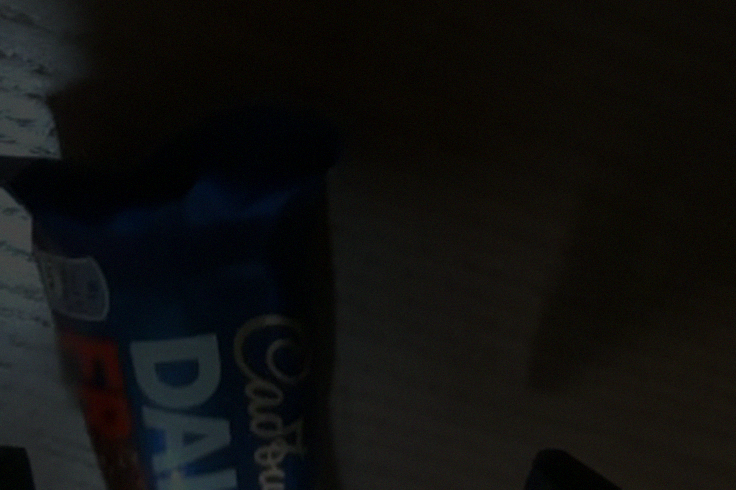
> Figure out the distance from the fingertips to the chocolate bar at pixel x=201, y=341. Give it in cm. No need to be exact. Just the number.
3
